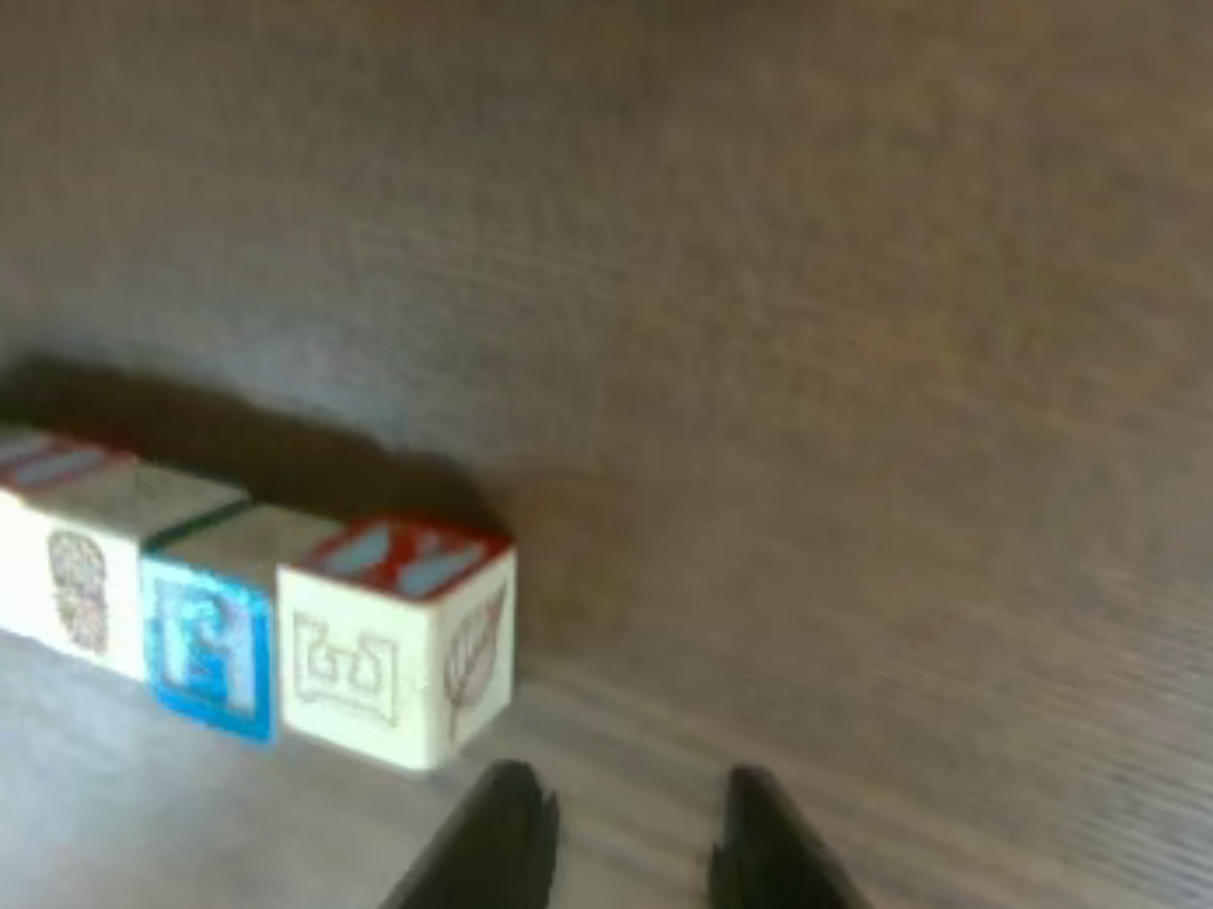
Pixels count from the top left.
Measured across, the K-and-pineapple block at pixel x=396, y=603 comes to 39 millimetres.
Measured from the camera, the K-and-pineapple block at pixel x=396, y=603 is 179 millimetres away.
